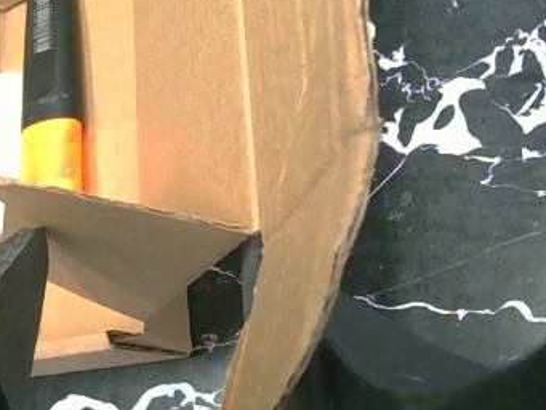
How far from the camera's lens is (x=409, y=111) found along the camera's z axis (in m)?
0.25

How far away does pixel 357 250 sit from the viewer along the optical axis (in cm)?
24.0

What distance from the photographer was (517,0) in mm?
245

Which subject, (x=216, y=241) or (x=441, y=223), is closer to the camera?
(x=216, y=241)

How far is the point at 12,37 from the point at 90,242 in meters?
0.20

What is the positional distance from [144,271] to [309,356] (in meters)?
0.09

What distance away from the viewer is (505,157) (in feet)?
0.77

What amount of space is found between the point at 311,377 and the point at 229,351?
0.17m

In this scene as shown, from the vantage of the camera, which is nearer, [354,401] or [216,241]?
[354,401]

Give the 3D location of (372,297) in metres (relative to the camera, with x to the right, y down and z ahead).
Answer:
(0.031, 0.030, 0.234)

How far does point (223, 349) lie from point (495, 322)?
0.09m

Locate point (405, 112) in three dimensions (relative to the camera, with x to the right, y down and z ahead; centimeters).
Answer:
(4.5, -3.2, 24.7)

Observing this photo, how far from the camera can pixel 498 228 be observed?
0.23 meters

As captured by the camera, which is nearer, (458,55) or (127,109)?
(458,55)

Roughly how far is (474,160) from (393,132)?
1.12 inches

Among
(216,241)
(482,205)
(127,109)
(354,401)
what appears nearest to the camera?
(354,401)

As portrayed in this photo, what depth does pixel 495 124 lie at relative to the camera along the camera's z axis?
23.7 cm

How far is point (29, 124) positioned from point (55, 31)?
0.04m

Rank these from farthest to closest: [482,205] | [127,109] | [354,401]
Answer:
[127,109] → [482,205] → [354,401]

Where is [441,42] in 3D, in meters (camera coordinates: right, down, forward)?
(0.058, -0.057, 0.250)

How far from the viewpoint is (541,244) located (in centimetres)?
22.3

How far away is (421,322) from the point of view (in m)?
0.23

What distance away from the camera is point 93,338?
0.21 m
